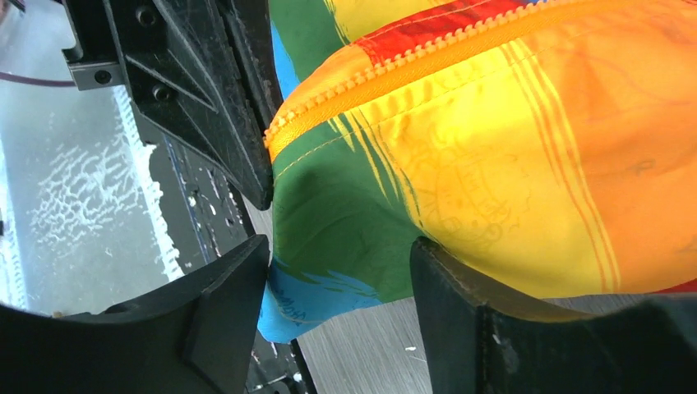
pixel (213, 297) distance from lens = 8.8cm.
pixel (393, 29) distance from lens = 11.8cm.
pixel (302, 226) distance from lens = 11.6cm.
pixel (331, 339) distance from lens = 29.6cm.
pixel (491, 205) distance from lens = 11.6cm.
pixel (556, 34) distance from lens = 10.3cm.
